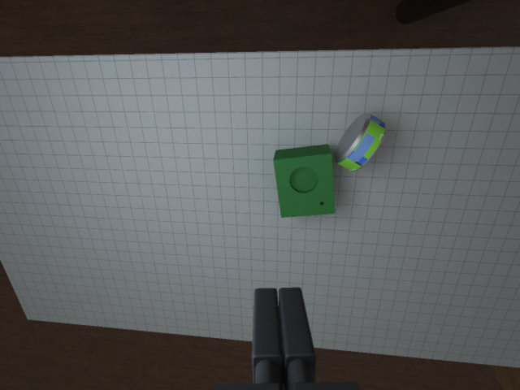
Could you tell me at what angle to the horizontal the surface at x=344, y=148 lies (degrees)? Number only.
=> 89
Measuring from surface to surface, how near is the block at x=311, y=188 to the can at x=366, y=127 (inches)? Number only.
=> 0.2
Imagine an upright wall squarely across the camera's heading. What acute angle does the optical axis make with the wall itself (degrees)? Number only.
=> 25
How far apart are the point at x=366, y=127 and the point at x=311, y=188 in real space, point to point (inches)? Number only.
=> 5.0
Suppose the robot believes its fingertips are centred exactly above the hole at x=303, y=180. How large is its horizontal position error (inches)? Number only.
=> 2.8
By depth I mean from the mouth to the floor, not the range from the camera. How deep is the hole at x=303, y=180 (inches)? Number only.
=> 0.4
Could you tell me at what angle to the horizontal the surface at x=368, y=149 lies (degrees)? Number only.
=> 5
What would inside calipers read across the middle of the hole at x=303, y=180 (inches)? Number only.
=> 1.8
